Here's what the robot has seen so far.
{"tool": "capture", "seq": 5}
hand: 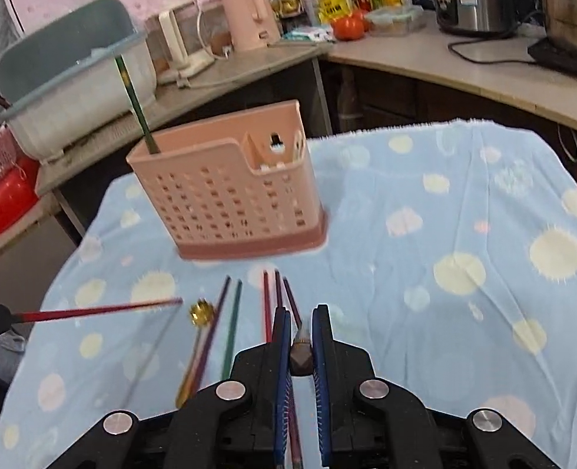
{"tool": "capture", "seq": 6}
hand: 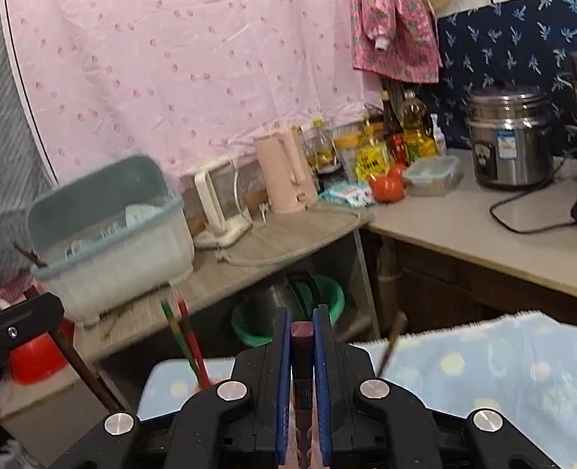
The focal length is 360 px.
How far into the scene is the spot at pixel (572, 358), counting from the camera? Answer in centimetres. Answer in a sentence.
The distance between the lens and the spot at pixel (572, 358) is 35.6cm.
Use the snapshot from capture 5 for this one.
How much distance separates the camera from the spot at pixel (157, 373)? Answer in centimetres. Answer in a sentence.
The camera sees the spot at pixel (157, 373) at a depth of 32.7cm.
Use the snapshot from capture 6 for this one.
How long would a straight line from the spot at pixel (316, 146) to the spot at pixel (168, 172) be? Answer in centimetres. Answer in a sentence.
Between the spot at pixel (316, 146) and the spot at pixel (168, 172), the distance is 52.5cm.
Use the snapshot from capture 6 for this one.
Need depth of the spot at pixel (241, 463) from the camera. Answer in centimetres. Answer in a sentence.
The distance from the camera to the spot at pixel (241, 463) is 6.2cm.
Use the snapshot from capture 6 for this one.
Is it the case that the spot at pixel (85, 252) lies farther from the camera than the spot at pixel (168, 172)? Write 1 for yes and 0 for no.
0
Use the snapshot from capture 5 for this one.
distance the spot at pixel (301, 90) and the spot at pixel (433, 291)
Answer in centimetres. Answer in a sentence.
The direct distance between the spot at pixel (301, 90) and the spot at pixel (433, 291) works out to 85.7cm.
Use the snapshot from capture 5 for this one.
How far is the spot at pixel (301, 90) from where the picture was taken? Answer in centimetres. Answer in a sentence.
Looking through the camera, the spot at pixel (301, 90) is about 102.0cm away.
